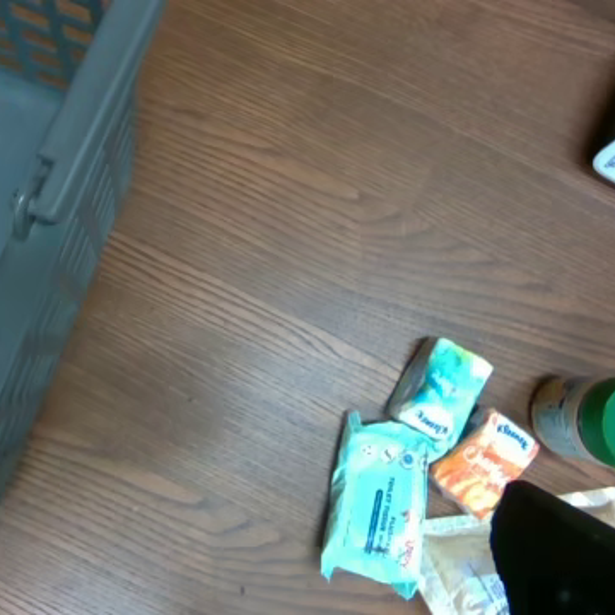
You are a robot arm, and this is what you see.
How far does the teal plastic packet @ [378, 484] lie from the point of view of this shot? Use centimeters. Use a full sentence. The teal plastic packet @ [378, 484] appears at a camera distance of 42.8 cm.
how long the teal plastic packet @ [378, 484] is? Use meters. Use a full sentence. At full length, the teal plastic packet @ [378, 484] measures close to 0.117 m.
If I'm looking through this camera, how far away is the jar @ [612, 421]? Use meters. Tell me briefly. The jar @ [612, 421] sits 0.381 m from the camera.
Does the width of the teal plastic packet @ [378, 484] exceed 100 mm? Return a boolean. false
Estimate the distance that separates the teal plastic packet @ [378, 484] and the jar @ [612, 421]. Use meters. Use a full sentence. The direct distance between the teal plastic packet @ [378, 484] and the jar @ [612, 421] works out to 0.168 m.
